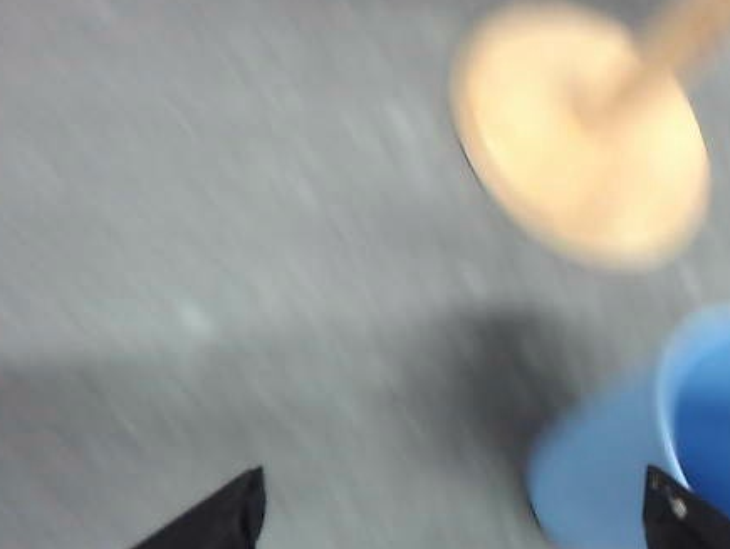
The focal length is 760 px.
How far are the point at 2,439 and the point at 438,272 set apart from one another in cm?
18.2

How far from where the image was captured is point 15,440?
0.892 feet

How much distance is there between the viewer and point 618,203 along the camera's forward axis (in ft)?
1.258

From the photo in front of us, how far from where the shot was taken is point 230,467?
287 millimetres

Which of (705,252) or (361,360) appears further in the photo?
(705,252)

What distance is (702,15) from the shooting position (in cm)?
32.0

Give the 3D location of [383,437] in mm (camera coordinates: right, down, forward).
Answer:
(7, 66, 308)

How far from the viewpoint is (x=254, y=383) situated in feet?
0.994

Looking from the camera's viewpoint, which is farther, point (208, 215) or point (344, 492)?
point (208, 215)

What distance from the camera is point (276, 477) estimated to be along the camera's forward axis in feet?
0.951

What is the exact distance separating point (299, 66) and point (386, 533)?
0.218 m

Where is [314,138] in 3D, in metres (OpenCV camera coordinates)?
(-0.023, -0.062, 0.359)

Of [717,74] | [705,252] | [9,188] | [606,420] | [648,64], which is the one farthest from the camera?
[717,74]

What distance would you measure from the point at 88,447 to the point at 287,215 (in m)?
0.123

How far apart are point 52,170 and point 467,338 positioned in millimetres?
181

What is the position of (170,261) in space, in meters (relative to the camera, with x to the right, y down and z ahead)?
(-0.076, -0.005, 0.315)

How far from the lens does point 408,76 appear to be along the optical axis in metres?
0.392

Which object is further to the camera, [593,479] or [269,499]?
[269,499]

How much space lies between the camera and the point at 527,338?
1.140 feet

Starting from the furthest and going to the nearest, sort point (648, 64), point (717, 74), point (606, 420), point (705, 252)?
point (717, 74)
point (705, 252)
point (648, 64)
point (606, 420)

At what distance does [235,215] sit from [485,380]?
12.9 cm

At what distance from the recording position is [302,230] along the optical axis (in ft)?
1.107

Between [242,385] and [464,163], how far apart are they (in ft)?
0.519
